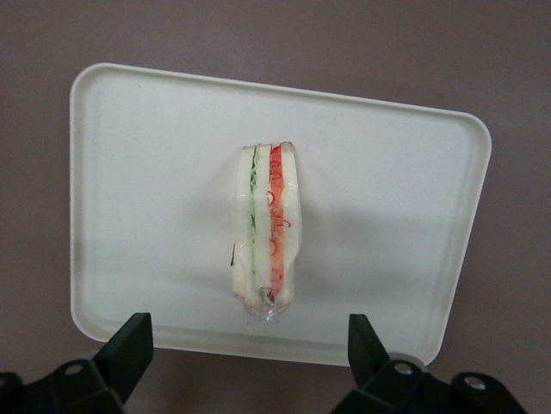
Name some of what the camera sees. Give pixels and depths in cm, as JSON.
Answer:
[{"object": "sandwich", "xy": [265, 234], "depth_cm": 24.1}]

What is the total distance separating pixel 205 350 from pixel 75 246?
0.544ft

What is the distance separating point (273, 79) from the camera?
29.7cm

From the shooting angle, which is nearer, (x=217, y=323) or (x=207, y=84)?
(x=207, y=84)

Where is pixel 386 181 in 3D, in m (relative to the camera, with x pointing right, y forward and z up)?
(0.103, 0.316, 0.028)

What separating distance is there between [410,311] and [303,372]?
0.428 feet

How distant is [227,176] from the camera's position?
31.3cm

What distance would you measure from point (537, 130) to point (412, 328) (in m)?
0.225

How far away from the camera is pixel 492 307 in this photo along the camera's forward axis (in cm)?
34.7

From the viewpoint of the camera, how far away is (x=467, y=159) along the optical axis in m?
0.313

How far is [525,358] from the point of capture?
1.179 ft

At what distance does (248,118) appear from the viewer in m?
0.302

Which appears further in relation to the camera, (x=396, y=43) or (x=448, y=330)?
(x=448, y=330)

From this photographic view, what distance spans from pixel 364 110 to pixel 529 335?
298 millimetres

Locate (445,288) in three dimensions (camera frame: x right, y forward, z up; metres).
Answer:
(0.171, 0.339, -0.078)

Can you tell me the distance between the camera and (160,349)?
1.149ft

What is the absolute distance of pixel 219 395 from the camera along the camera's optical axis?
0.363 metres

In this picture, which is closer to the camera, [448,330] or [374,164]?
[374,164]
